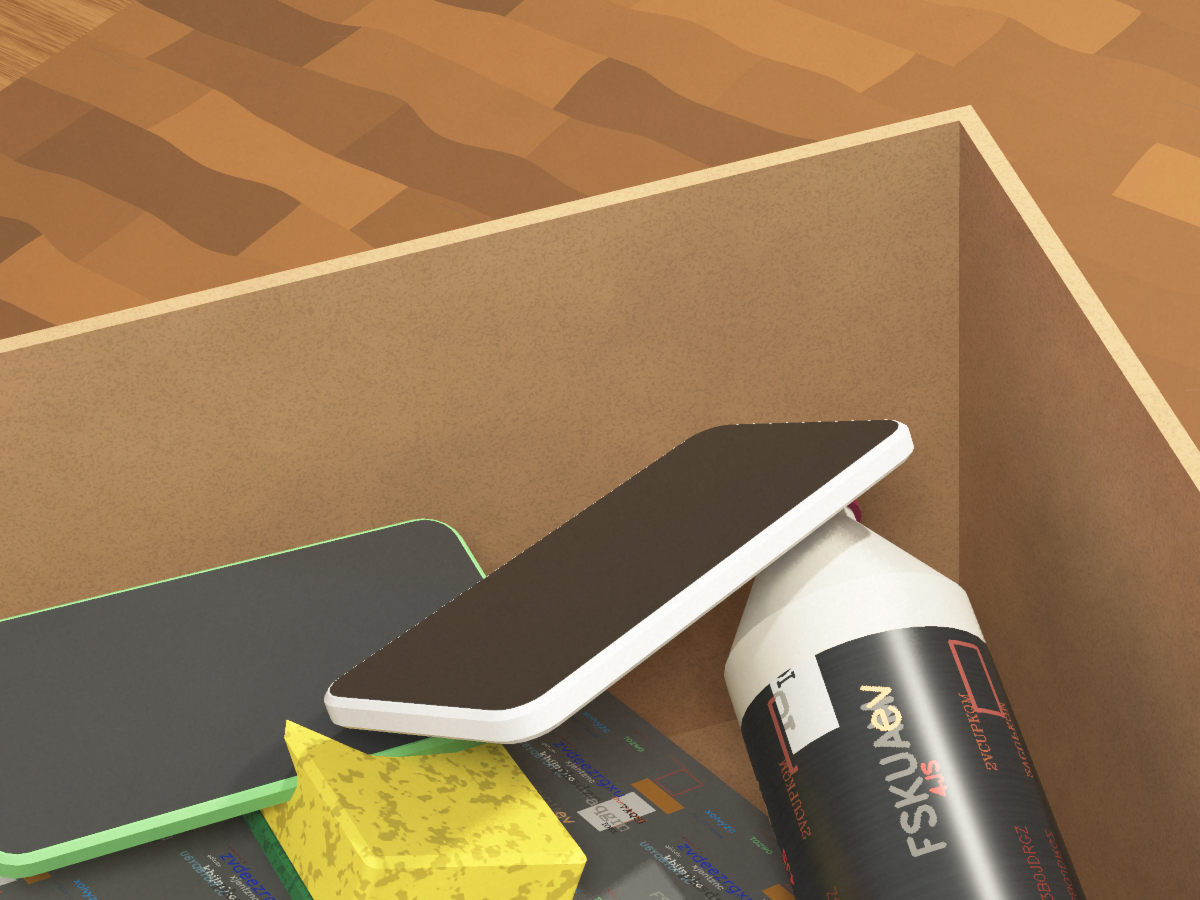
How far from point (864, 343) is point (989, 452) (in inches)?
1.92

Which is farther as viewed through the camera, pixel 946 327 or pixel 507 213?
pixel 507 213

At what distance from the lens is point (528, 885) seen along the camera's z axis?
0.591 meters

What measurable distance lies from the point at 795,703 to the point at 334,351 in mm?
158

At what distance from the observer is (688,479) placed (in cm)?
64.2

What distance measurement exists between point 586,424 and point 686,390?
0.030m

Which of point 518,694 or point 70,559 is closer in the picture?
point 518,694

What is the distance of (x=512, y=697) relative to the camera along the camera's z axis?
0.543m

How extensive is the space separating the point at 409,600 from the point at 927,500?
0.191 m

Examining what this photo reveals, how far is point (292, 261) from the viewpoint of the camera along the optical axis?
1.006 meters

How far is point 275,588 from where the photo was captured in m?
0.640

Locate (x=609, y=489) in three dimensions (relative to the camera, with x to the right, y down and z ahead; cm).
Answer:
(0.3, 1.1, 72.3)

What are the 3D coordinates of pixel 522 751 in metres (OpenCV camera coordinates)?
(-0.021, 0.083, 0.687)

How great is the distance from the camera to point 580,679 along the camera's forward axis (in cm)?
54.4

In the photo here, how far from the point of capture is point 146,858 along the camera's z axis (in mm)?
623

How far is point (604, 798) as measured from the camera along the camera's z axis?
0.673 metres

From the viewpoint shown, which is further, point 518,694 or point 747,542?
point 747,542

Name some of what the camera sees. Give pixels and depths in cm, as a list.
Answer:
- phone [615, 582]: 58.9 cm
